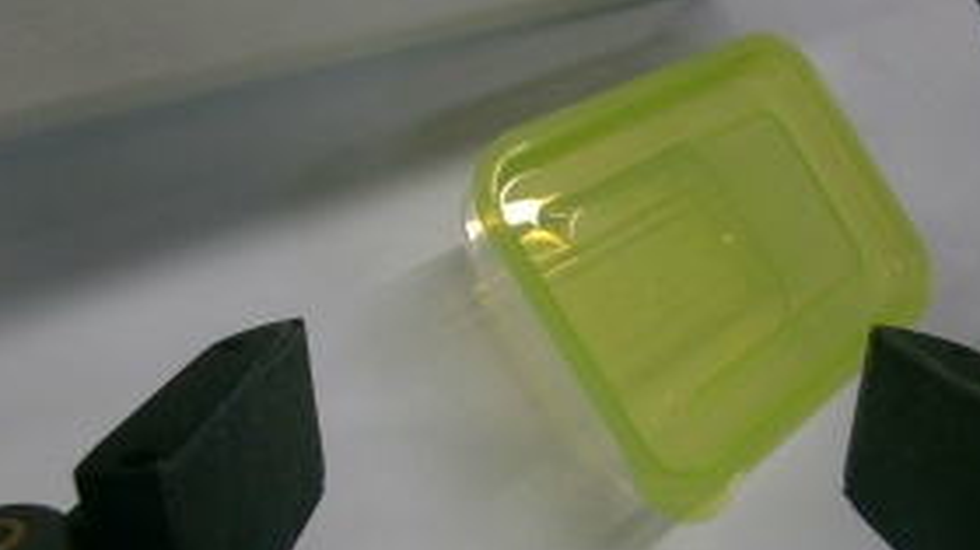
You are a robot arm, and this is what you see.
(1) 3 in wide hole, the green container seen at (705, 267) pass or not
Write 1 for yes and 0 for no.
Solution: 0
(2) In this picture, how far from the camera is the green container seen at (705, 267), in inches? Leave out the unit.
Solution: 11
